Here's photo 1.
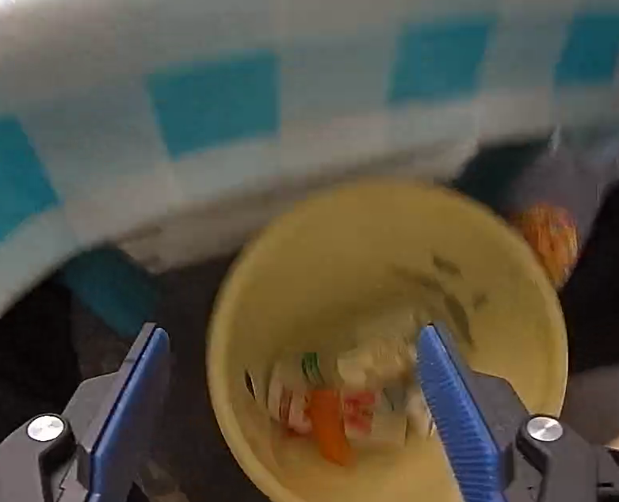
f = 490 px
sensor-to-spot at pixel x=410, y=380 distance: 46 centimetres
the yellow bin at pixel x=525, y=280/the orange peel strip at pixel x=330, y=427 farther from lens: the orange peel strip
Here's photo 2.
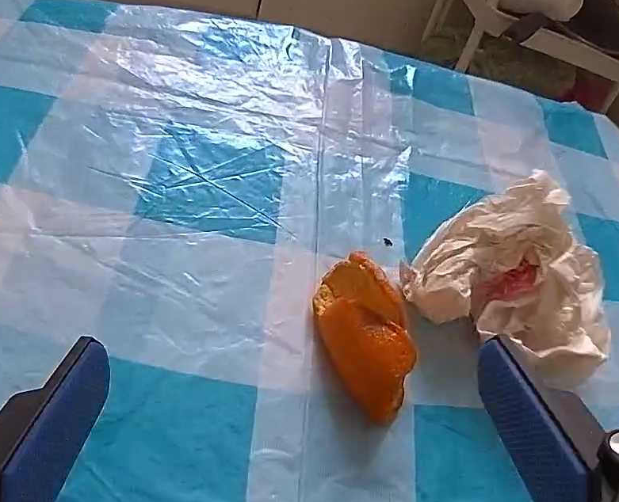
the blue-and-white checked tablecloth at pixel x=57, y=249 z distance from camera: 16 centimetres
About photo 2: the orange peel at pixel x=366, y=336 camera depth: 15 centimetres
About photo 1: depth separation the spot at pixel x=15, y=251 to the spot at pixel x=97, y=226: 3 centimetres
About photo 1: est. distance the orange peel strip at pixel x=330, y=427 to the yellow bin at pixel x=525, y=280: 24 centimetres
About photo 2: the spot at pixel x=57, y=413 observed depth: 8 centimetres
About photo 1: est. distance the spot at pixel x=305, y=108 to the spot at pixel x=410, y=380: 32 centimetres
